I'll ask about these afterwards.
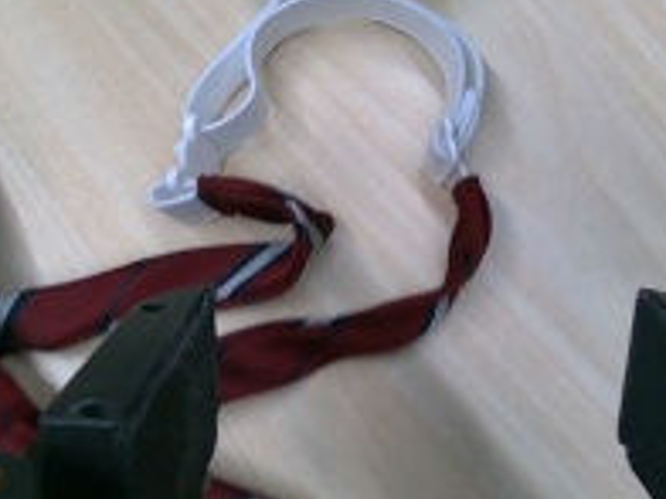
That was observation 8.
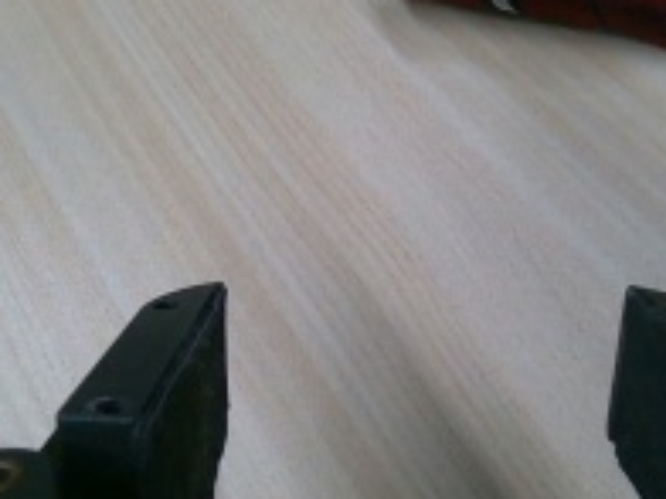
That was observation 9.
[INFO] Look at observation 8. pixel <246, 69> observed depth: 168 mm.
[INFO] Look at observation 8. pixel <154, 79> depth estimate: 175 mm.
